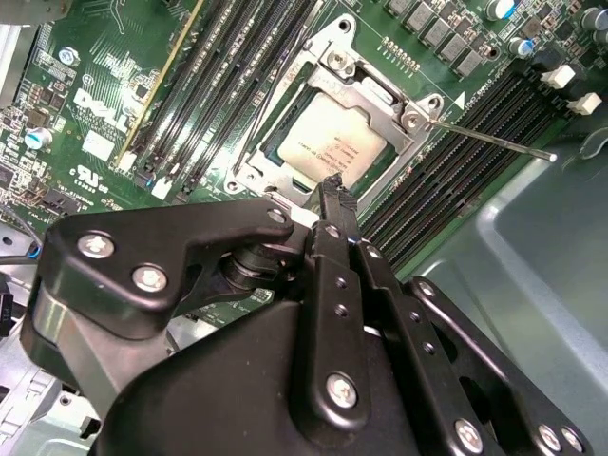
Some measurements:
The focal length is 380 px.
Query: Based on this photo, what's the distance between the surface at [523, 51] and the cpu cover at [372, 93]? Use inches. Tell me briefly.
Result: Measured point to point, the surface at [523, 51] and the cpu cover at [372, 93] are 2.6in apart.
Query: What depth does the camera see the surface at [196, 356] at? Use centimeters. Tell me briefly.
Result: In this image, the depth of the surface at [196, 356] is roughly 6.6cm.
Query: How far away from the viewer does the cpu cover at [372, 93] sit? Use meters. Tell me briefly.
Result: The estimated depth of the cpu cover at [372, 93] from the camera is 0.171m.
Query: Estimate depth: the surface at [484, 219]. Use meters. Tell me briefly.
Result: The distance between the lens and the surface at [484, 219] is 0.207m.
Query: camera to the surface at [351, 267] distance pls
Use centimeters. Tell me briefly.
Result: The camera sees the surface at [351, 267] at a depth of 12.6cm.
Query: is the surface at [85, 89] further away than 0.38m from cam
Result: No
